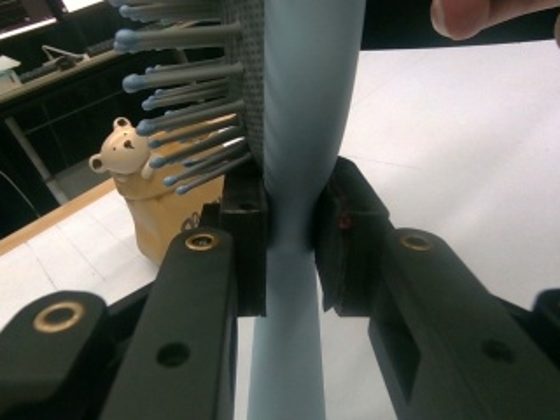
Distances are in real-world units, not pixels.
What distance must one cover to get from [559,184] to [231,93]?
0.222m

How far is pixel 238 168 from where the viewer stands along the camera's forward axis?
106 millimetres

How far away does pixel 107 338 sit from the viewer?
6.3 cm

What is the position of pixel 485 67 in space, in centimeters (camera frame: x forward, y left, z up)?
(40.8, -21.8, 15.2)

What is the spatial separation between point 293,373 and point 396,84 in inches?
15.99

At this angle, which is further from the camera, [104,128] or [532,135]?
[104,128]

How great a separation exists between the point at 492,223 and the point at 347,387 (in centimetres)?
12.9

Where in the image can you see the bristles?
[181, 114]

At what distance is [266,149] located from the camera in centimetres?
9.1

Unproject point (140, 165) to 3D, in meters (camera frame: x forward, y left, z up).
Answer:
(0.217, 0.081, 0.026)

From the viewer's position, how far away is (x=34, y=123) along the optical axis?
1.428 m

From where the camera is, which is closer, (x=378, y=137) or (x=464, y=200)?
(x=464, y=200)

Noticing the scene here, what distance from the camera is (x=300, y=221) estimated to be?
0.097 metres

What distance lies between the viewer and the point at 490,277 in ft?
0.625

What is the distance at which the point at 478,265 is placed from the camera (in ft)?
0.654

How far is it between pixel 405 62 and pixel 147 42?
18.80 inches

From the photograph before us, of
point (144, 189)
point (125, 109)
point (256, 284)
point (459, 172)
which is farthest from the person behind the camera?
point (125, 109)

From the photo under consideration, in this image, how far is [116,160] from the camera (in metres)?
0.210
